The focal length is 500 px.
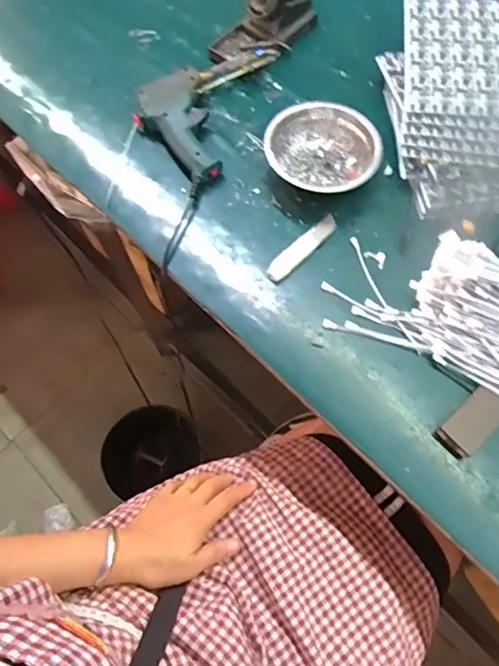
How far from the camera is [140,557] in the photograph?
19.60 inches

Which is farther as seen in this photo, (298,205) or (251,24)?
(251,24)

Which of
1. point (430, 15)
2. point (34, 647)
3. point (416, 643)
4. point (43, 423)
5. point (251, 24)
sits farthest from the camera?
point (43, 423)

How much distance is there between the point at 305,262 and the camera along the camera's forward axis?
0.55 meters

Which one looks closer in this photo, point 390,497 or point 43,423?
point 390,497

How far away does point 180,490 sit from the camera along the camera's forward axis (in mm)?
573

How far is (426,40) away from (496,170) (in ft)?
0.59

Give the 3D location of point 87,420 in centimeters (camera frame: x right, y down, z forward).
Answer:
(-38.7, 20.9, 120.2)

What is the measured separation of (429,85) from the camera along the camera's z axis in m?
0.56

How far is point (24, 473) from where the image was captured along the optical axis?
1164mm

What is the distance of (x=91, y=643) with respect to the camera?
30.8 cm

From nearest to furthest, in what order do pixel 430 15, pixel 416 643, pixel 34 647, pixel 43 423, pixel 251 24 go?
pixel 34 647, pixel 416 643, pixel 430 15, pixel 251 24, pixel 43 423

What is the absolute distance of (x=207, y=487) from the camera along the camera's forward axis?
57.6cm

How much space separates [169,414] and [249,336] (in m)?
0.57

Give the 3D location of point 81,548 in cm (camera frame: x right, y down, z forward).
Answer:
(-16.3, 21.0, 49.0)

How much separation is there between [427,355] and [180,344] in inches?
33.90

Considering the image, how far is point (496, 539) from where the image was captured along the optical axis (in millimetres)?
440

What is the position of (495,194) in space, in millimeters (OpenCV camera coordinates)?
(271, -153, 555)

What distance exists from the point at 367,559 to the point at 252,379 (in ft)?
2.80

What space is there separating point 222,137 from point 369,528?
1.615ft

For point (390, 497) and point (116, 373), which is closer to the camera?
point (390, 497)

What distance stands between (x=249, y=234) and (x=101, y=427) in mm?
807

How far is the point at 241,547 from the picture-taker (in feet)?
1.75
